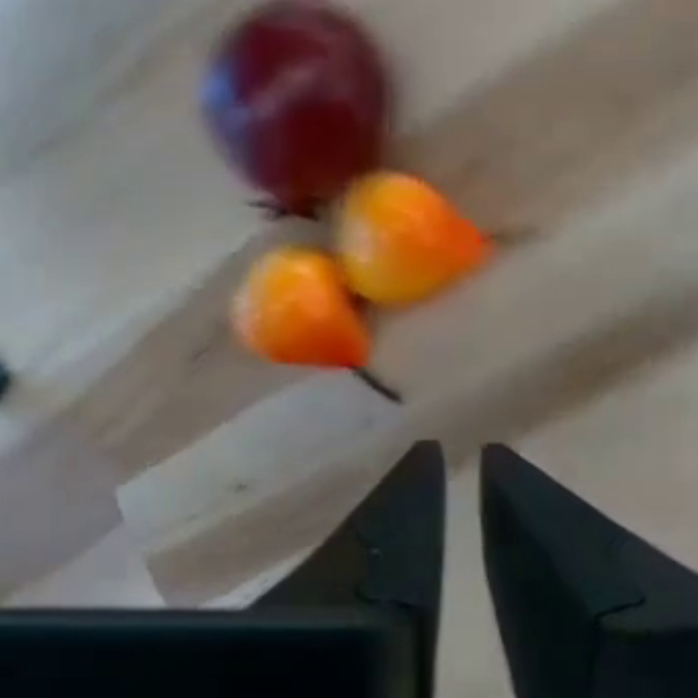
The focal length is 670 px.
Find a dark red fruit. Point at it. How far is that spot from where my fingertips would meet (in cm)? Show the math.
Where the fingertips would meet: at (455, 479), depth ~ 11.0 cm
Dark red fruit: at (297, 97), depth ~ 15.1 cm
Forward = object depth - fingertip depth = 15.1 - 11.0 = 4.1 cm
Right of the fingertips ~ -3.2 cm
Down from the fingertips ~ -8.0 cm
Straight-line distance = sqrt(forward**2 + right**2 + down**2) = sqrt(4.1**2 + (-3.2)**2 + (-8.0)**2) = 9.5 cm
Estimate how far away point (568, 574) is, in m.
0.064
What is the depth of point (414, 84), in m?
0.183
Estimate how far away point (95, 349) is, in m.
0.211
